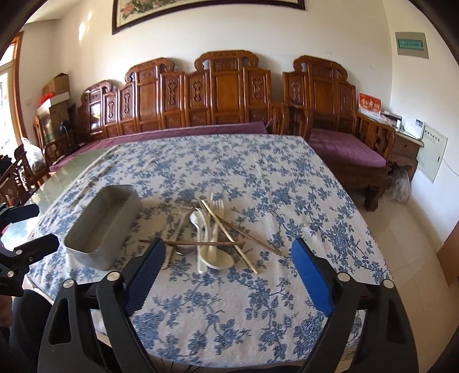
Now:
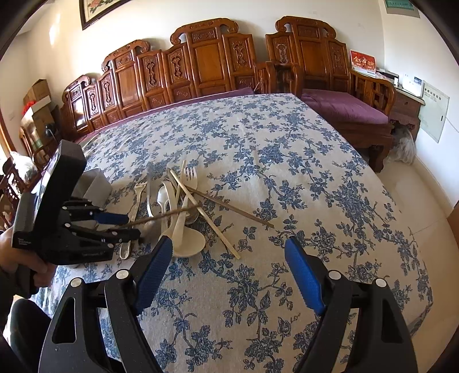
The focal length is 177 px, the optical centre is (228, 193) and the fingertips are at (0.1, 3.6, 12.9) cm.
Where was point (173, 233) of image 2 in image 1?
[209, 251]
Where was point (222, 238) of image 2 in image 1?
[245, 258]
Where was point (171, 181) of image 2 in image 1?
[202, 209]
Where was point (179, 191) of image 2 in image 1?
[209, 218]
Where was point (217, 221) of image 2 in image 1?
[240, 245]
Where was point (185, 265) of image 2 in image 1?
[216, 275]
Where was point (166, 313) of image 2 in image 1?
[200, 310]
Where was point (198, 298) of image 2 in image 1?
[226, 300]
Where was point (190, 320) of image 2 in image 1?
[219, 315]
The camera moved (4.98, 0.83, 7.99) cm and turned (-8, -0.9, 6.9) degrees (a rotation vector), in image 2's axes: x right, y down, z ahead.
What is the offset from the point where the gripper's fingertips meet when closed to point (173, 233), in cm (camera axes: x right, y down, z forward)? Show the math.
In image 1: (209, 251)
Lens distortion: small
With the camera's turn undone = (209, 251) rotated by (8, 0.9, -6.9) degrees = (218, 226)
Shift in x = 218 - 173 = 45 px
Pixels from centre = 218 - 228 = -10 px
Depth = (focal length * move right - pixels from centre * move ahead) / shift = (177 * 4.98 - (-10) * 7.99) / 45 = (881.46 - (-79.9)) / 45 = 961.36 / 45 = 21.4 cm
Right of the camera ≈ -6.9 cm
Down from the camera ≈ 5.1 cm
Offset = (right, down, depth) - fingertips = (-6.9, 5.1, 21.4) - (0.1, 3.6, 12.9) = (-7.0, 1.5, 8.5) cm
Is that point where the fingertips would close? no
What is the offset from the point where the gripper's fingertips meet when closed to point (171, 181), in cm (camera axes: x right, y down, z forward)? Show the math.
In image 1: (202, 209)
Lens distortion: small
With the camera's turn undone = (202, 209) rotated by (8, 0.9, -6.9) degrees = (206, 187)
Shift in x = 206 - 171 = 35 px
Pixels from centre = 206 - 228 = -22 px
Depth = (focal length * move right - pixels from centre * move ahead) / shift = (177 * 4.98 - (-22) * 7.99) / 35 = (881.46 - (-175.78)) / 35 = 1057.24 / 35 = 30.2 cm
Right of the camera ≈ -10.1 cm
Down from the camera ≈ -2.2 cm
Offset = (right, down, depth) - fingertips = (-10.1, -2.2, 30.2) - (0.1, 3.6, 12.9) = (-10.2, -5.8, 17.3) cm
Is that point where the fingertips would close? no
